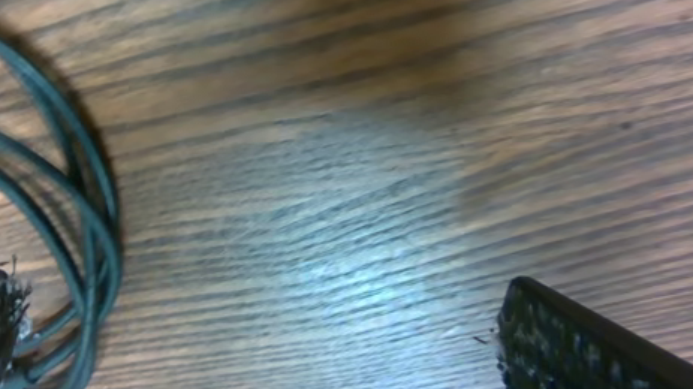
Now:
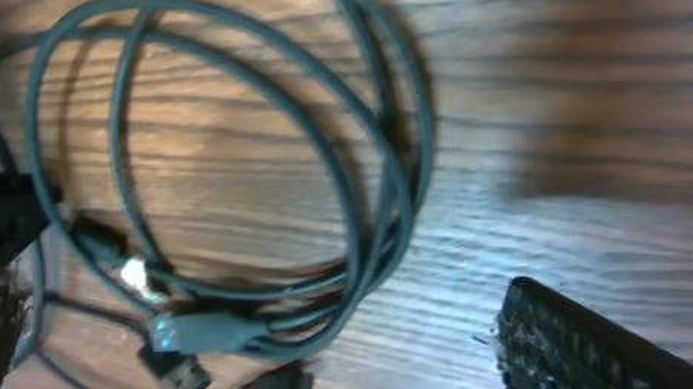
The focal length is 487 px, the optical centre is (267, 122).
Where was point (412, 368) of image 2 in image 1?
[173, 373]
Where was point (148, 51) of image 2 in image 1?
out of view
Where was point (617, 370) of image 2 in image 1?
on the gripper
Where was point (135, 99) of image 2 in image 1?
out of view
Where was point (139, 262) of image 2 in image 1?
out of view
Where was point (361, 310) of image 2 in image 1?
[108, 333]
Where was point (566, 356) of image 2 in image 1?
on the gripper
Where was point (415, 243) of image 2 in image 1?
[125, 253]
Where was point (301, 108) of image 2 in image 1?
out of view
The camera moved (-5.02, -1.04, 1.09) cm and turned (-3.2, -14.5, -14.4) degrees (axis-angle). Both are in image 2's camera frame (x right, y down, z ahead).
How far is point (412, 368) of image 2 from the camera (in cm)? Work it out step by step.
Same point in image 1: (173, 373)
Lens distortion: small
With the camera's turn undone = (173, 373) rotated by (3.2, 14.5, 14.4) degrees = (244, 318)
Parallax in x = 244 - 412 = -168 px
Pixels from centre = 244 - 267 = -23 px
Depth = (focal length * move right - pixels from centre * move ahead) / parallax = (487 * (-5.02) - (-23) * 1.09) / (-168) = (-2444.74 - (-25.07)) / (-168) = -2419.67 / (-168) = 14.4 cm
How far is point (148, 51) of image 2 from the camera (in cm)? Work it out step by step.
Same point in image 1: out of view, so can't triangulate
Depth by eye ~ 14.6 cm
